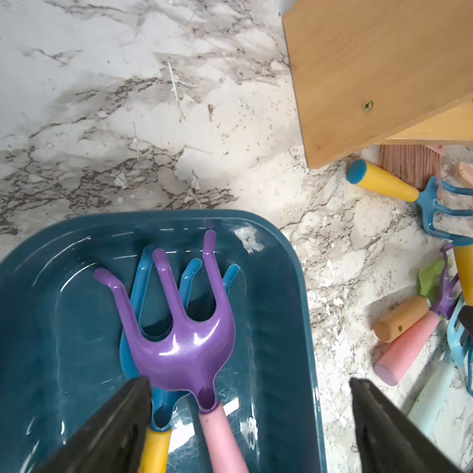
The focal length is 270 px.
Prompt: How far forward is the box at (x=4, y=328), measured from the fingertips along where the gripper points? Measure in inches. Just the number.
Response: 1.2

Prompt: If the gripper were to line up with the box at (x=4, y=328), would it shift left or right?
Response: left

